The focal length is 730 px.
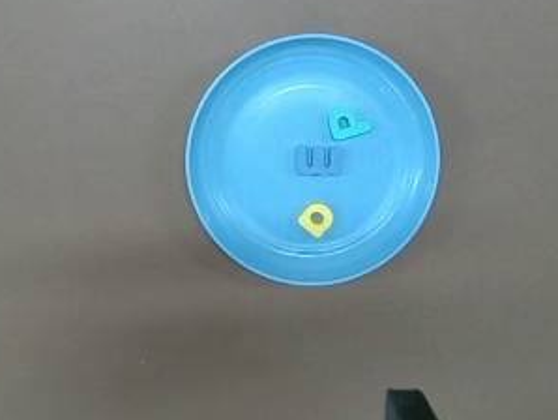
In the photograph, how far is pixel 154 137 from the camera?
0.577 metres

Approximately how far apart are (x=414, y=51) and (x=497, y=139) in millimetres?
98

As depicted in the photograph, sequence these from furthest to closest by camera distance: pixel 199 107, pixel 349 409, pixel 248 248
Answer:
pixel 349 409
pixel 248 248
pixel 199 107

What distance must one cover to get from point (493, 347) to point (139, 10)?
401 mm

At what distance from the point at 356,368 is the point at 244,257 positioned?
13.8 cm

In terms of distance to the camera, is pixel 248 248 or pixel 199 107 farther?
pixel 248 248

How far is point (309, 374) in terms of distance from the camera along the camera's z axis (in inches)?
24.54

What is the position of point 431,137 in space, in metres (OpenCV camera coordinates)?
(0.117, -0.057, 0.569)

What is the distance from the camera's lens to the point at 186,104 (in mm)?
574

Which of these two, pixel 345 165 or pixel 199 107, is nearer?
pixel 199 107

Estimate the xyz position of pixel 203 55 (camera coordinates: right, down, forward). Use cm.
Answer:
(-6.1, -12.3, 56.8)

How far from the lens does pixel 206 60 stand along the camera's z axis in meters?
0.569

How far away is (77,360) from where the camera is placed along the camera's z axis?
60.8 cm

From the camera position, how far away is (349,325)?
2.028 ft

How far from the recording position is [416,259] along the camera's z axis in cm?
61.2

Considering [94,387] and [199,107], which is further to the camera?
[94,387]

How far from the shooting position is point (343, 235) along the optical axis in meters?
0.596

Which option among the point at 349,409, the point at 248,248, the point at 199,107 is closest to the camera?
the point at 199,107

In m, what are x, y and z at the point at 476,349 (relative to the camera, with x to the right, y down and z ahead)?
(0.162, 0.113, 0.630)

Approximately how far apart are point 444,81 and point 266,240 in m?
0.191

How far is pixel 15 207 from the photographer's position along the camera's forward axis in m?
0.580

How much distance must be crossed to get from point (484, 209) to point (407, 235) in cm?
7.4

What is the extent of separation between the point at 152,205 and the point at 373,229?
179 millimetres
